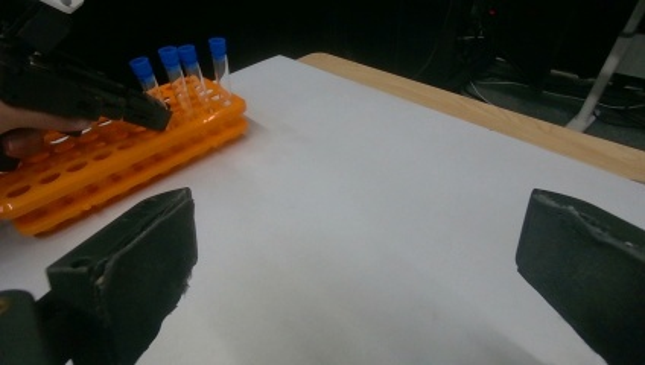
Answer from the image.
What is the distance between the camera and the rack @ (114, 161)? Use mm. Leave out the unit.
Answer: 306
What's the camera depth reading for the surface at (183, 314)? Use mm. Leave out the unit.
Answer: 236
The surface at (309, 175) is how far from the camera? Use mm. Leave out the unit.
Answer: 346
Does the camera see the surface at (152, 187) from a shorter distance than the surface at (233, 57)?
Answer: Yep
How far is the surface at (347, 219) located from the rack @ (114, 161)? Use mm. Leave out the unit.
Answer: 222
Please report the distance between the lens and the surface at (492, 304). Use mm. Leave out the unit.
Answer: 227
How far apart are the surface at (183, 314) and the surface at (233, 57) in real space, point to point? Use mm. Leave out the unit.
Answer: 1203
